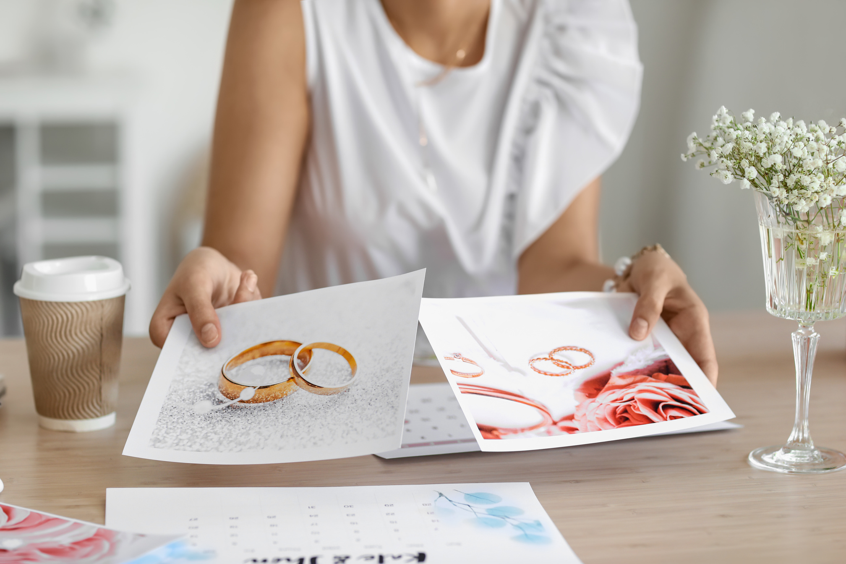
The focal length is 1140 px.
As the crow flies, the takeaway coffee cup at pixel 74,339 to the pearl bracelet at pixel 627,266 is 19 inches.
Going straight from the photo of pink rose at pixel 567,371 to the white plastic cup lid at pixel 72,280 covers 15 inches.
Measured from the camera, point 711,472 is 33 inches away.
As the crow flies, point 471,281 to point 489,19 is 12 inches.
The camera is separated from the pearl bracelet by 40 inches.
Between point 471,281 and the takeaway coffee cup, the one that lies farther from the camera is point 471,281.
